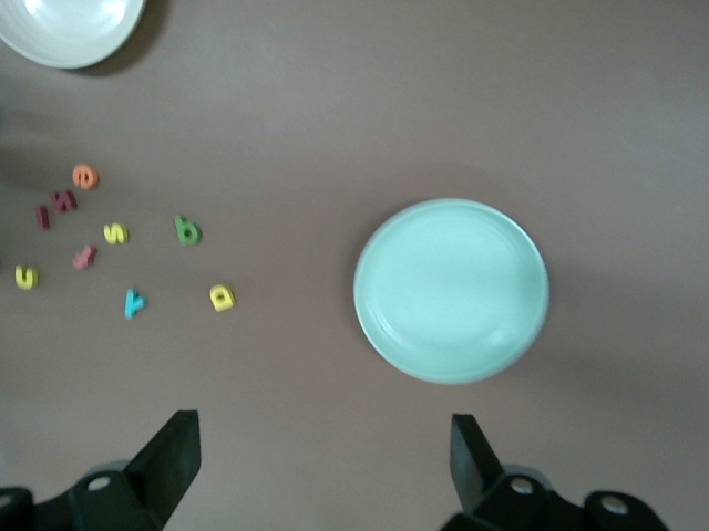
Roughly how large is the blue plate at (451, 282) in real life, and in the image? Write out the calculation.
Real size ≈ 19.9 cm
Edge pixels: (355, 291), (547, 291)
Size in the image = 547 − 355 = 192 px
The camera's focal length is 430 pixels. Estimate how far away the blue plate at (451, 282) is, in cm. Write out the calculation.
Depth = focal length × real size / size in the image = 430 × 19.9 / 192 = 44.6 cm
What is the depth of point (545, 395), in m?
0.487
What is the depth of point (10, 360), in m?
0.577
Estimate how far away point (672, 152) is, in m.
0.411
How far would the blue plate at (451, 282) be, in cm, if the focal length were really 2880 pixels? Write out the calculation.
Depth = focal length × real size / size in the image = 2880 × 19.9 / 192 = 298.5 cm
